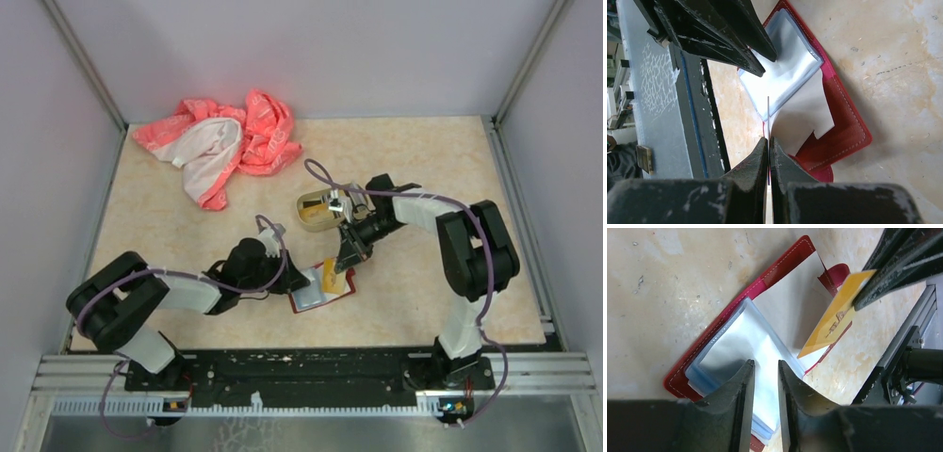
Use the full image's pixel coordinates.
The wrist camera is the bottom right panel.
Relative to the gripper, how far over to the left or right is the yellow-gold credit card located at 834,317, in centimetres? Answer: 5.3 cm right or so.
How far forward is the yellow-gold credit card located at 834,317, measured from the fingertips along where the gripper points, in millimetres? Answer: Approx. 33 mm.
